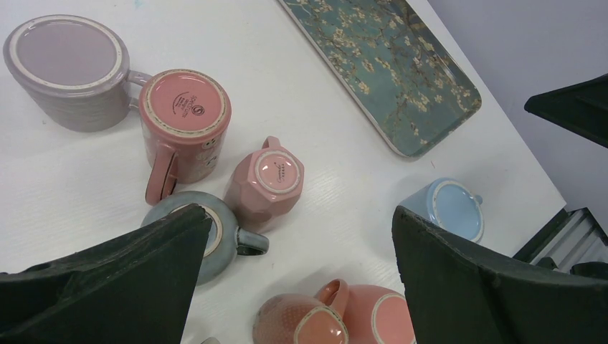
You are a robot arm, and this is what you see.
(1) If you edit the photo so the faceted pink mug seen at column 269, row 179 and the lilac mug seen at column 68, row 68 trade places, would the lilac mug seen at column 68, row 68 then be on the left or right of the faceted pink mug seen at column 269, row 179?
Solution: Right
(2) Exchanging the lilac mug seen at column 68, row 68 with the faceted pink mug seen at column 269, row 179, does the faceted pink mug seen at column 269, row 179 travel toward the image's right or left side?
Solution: Left
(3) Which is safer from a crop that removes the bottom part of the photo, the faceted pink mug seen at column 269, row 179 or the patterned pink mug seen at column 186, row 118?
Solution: The patterned pink mug
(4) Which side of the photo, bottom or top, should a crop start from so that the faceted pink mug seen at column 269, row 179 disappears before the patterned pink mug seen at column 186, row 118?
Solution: Bottom
